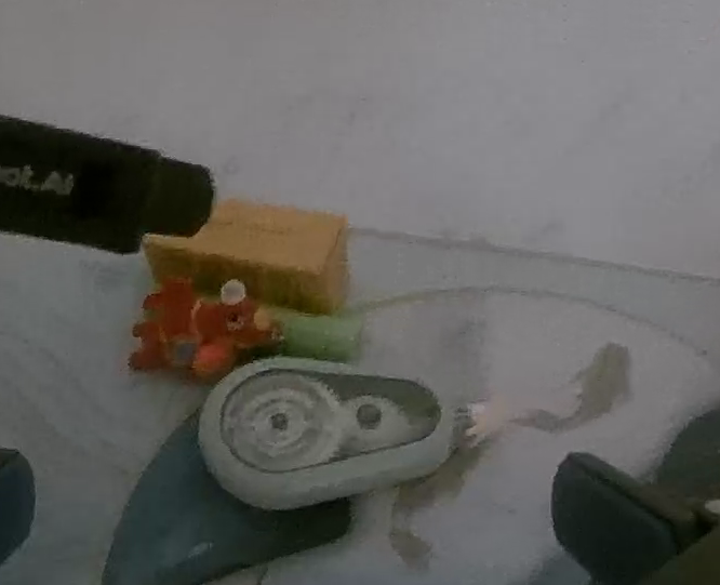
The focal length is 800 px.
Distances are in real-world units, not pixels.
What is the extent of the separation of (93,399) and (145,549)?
64mm

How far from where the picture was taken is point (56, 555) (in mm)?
226

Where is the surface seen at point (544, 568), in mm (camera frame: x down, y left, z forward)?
(79, -54, 220)

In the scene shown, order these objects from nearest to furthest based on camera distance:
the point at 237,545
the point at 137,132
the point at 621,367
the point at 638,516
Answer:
the point at 638,516
the point at 237,545
the point at 621,367
the point at 137,132

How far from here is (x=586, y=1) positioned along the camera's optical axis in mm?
420

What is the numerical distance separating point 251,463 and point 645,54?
0.29 m

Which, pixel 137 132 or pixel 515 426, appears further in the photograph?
pixel 137 132

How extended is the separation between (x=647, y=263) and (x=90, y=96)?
27.3cm

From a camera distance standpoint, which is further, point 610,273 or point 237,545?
point 610,273

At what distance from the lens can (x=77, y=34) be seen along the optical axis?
425 mm

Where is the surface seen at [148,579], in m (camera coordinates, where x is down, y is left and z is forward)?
(0.083, 0.060, 0.218)

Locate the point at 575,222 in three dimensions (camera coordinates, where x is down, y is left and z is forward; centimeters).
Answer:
(-2.7, -8.6, 31.3)

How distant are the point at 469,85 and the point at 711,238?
0.445 ft

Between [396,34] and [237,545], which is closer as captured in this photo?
[237,545]

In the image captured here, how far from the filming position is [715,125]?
0.35 m

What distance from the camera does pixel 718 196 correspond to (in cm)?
32.0

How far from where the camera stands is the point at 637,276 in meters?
0.29

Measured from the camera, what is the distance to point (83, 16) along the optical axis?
17.15 inches

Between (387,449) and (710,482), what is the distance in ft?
0.34

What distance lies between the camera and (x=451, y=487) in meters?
0.24

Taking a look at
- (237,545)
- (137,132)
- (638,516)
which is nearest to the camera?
(638,516)

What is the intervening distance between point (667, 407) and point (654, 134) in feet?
0.48

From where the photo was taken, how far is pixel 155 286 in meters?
0.30
